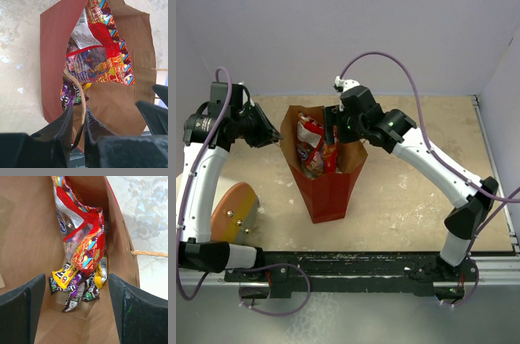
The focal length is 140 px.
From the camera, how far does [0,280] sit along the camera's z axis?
0.225 m

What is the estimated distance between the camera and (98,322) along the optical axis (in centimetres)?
27.8

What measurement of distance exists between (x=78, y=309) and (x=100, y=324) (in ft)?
0.446

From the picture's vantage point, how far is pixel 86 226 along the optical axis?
0.271 meters

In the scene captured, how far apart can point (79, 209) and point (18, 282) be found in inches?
7.26

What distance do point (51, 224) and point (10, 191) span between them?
138 mm

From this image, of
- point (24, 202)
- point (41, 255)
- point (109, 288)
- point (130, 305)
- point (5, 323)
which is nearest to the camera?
point (5, 323)

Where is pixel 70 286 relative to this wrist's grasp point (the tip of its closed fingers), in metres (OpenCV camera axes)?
(-0.031, 0.059, 0.247)

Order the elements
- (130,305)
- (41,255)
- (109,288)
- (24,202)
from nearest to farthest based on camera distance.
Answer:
(130,305), (109,288), (24,202), (41,255)

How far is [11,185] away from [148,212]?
1.113ft

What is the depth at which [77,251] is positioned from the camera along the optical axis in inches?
8.60

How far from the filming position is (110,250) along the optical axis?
35.9cm

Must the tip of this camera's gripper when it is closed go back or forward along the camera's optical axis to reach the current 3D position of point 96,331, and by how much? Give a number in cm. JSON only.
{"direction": "forward", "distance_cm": 10.5}

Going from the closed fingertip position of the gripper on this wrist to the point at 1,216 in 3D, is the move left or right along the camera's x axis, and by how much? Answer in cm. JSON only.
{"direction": "left", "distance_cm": 12.3}

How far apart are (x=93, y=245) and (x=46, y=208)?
6.62 inches

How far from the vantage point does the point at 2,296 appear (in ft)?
0.274

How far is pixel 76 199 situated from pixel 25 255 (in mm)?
165

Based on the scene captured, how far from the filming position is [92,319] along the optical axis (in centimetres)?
31.8

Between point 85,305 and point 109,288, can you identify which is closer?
point 109,288

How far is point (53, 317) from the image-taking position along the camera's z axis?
32.0 cm

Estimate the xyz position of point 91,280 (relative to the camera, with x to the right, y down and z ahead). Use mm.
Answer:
(22, 58, 383)

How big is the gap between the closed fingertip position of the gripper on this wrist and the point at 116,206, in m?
0.098

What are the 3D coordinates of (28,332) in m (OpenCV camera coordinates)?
(-0.040, 0.053, 0.096)

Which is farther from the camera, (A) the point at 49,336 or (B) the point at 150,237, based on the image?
(B) the point at 150,237

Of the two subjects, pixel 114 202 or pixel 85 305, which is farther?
pixel 85 305

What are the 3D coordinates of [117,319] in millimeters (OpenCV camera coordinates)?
(29, 53, 120)

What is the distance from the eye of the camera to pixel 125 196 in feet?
1.302
